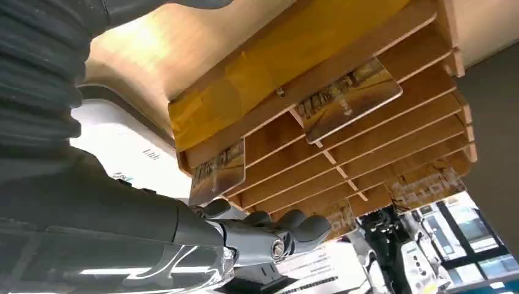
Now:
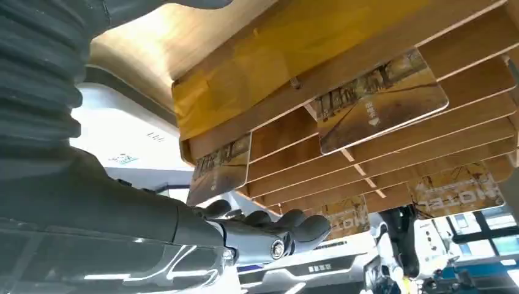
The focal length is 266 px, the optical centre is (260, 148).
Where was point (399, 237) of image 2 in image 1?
[388, 265]
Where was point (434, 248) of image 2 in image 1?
[423, 273]
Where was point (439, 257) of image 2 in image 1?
[430, 283]
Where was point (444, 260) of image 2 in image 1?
[435, 286]
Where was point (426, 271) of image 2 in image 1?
out of view
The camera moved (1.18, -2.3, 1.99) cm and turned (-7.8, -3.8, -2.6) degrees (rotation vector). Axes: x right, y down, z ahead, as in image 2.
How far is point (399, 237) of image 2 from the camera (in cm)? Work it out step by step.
Same point in image 1: (388, 265)
Lens distortion: small
Without the rotation = (388, 265) rotated by (7.8, 3.8, 2.6) degrees = (399, 233)
Parallax in y = 233 − 237 = -4 px, too small to triangulate
Depth ≈ 180.7 cm
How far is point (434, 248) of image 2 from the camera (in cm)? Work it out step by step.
Same point in image 1: (423, 273)
Lens distortion: small
Without the rotation = (423, 273) rotated by (7.8, 3.8, 2.6) degrees = (433, 243)
Parallax in y = 243 − 248 = -5 px, too small to triangulate
Depth ≈ 174.7 cm
